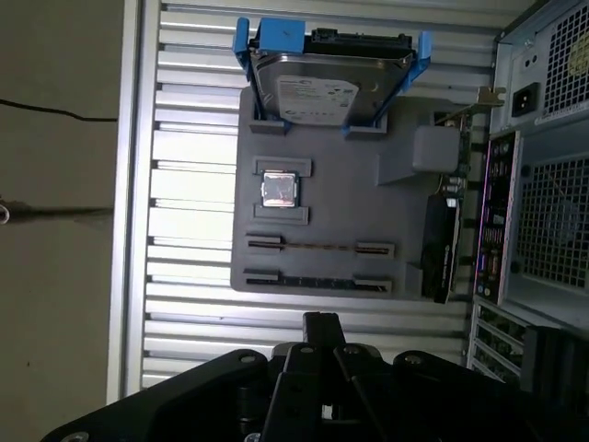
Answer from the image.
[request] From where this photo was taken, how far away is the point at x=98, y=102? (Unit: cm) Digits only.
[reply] 113.0
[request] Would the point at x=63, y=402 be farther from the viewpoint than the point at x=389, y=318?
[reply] Yes
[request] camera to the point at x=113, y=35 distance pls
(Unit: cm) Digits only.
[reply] 111.7
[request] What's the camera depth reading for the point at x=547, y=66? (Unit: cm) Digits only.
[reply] 30.7
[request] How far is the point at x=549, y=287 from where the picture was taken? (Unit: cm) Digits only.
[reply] 26.5
